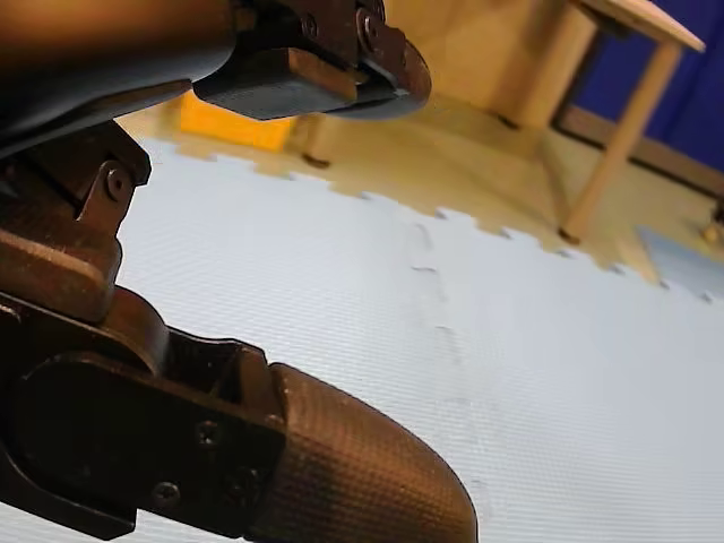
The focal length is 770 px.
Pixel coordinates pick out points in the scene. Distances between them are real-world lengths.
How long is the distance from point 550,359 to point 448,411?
0.330ft

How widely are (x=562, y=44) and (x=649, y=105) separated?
709 millimetres

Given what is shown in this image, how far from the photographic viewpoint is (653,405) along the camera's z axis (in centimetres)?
44.1

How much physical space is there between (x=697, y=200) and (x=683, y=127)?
0.272 metres

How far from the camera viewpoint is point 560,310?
495mm

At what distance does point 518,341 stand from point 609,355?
0.074m

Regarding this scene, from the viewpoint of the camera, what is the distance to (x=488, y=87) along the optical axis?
7.343ft

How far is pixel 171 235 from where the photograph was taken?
0.435 m

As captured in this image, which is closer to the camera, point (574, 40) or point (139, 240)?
point (139, 240)

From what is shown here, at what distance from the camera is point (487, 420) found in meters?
0.387

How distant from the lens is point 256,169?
20.65 inches

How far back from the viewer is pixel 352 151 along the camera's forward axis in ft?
5.864

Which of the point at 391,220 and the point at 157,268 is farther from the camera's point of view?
the point at 391,220

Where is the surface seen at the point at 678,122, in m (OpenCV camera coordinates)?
(1.314, -0.665, 2.325)

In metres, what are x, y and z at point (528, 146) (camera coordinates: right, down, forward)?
(0.667, -0.494, 2.185)

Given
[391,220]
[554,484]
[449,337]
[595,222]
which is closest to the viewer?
[554,484]

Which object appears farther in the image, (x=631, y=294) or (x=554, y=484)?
(x=631, y=294)

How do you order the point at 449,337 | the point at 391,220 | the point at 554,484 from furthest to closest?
the point at 391,220, the point at 449,337, the point at 554,484

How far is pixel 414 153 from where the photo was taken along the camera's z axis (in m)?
1.881

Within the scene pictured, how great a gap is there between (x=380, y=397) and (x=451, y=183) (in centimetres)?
151.1

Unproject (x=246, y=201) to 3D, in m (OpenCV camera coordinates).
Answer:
(-0.040, -0.069, 0.487)

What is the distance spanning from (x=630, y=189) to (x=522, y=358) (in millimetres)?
1947

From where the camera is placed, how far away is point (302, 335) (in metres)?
0.398
